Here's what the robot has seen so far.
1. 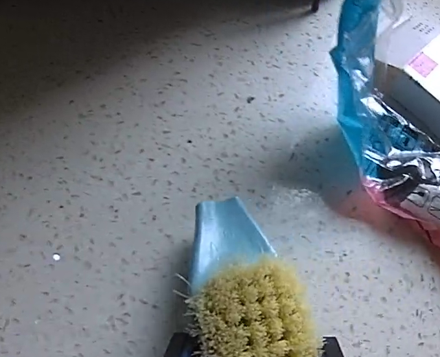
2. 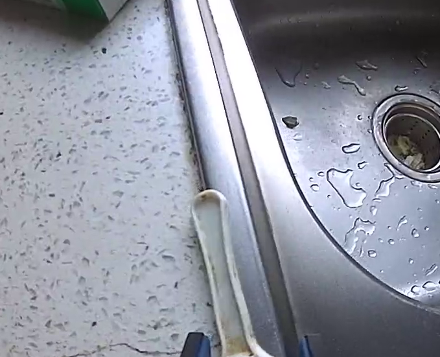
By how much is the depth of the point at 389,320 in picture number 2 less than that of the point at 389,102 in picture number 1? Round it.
6 cm.
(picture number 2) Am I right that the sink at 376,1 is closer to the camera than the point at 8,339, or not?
No.
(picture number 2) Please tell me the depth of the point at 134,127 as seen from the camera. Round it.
15 cm.
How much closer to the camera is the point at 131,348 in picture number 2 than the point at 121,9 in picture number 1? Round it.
9 cm.
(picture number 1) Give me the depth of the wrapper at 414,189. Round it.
14 cm.
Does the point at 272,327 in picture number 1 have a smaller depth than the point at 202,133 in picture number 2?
Yes.
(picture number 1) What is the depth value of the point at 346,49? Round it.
13 cm.
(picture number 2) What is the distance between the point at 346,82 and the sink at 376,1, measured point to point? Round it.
11 cm.
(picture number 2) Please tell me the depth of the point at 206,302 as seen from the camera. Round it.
12 cm.
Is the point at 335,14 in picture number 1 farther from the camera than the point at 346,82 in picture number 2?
No.
